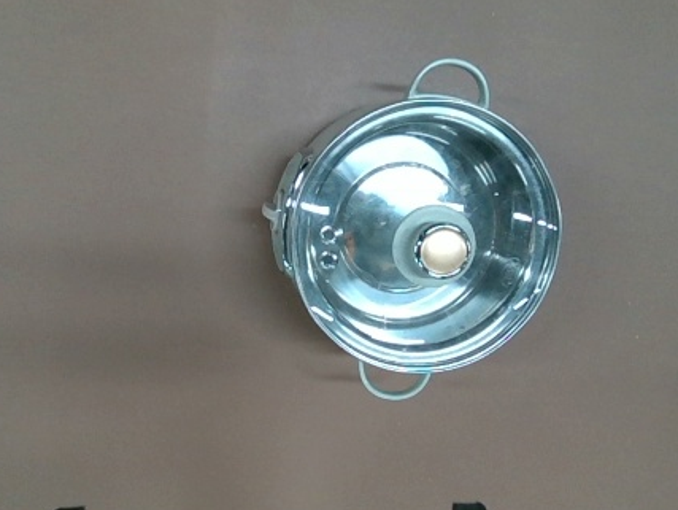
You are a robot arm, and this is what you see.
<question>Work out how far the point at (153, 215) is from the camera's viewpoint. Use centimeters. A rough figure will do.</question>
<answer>The depth is 64 centimeters.</answer>
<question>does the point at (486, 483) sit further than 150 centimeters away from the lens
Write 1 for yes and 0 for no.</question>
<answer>0</answer>
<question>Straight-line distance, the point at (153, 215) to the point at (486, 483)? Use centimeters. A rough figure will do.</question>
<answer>My estimate is 50 centimeters.</answer>
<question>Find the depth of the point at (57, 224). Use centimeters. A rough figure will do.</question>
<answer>The depth is 63 centimeters.</answer>
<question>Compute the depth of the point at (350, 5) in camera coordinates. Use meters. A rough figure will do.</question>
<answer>0.63 meters from the camera.</answer>
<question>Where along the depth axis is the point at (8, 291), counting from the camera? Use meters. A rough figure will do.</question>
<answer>Roughly 0.63 meters from the viewpoint.</answer>
